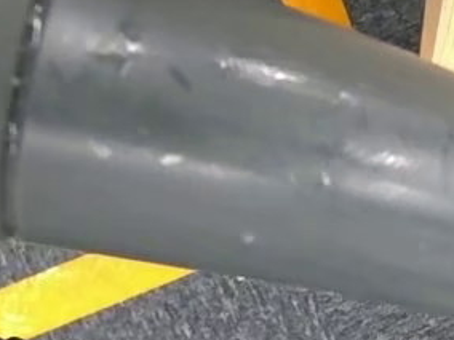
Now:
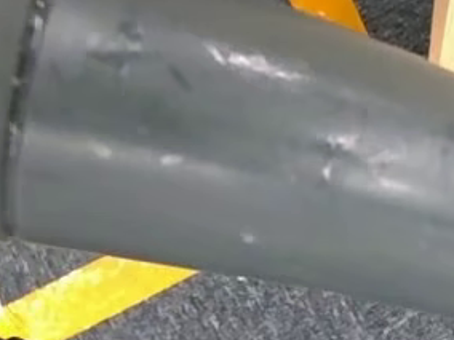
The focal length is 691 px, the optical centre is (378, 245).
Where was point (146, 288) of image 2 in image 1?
[123, 290]
